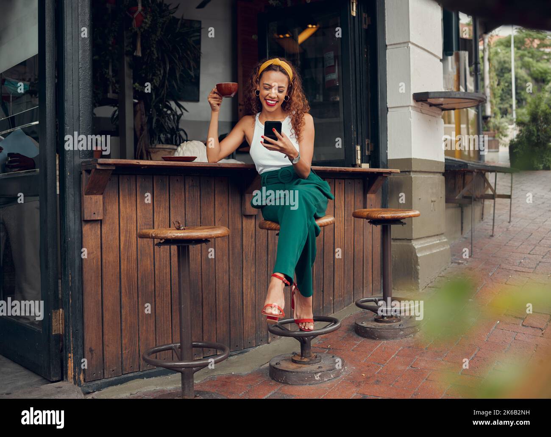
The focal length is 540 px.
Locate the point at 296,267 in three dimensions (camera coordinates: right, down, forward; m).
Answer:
(0.11, 0.27, 3.01)

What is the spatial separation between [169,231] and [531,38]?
2.13 m

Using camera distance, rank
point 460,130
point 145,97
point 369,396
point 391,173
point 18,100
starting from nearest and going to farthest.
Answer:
1. point 369,396
2. point 18,100
3. point 391,173
4. point 145,97
5. point 460,130

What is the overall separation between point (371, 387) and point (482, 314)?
4.58ft

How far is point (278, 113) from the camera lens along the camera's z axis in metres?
3.08

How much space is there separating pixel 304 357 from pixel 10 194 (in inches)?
83.5

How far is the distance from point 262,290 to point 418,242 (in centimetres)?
168

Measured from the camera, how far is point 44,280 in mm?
3039

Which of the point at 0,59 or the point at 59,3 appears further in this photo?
the point at 0,59

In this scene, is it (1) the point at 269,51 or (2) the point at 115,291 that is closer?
(2) the point at 115,291

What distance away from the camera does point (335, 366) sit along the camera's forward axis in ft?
10.1

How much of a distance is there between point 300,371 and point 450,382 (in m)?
0.81

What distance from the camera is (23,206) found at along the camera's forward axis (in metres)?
3.32

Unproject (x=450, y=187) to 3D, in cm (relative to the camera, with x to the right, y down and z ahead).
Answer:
(204, -36, 635)

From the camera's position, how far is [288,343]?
382cm

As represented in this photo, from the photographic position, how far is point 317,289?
4137 millimetres

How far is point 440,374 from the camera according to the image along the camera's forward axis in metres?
3.04

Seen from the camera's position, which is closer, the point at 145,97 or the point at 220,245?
the point at 220,245

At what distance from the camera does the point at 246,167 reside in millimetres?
3199

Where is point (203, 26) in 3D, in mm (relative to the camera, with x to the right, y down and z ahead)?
(-823, -2188, 6195)

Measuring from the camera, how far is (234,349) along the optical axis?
358cm

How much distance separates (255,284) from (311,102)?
1924 mm

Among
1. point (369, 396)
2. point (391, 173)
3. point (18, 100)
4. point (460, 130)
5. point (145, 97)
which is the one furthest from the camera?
point (460, 130)
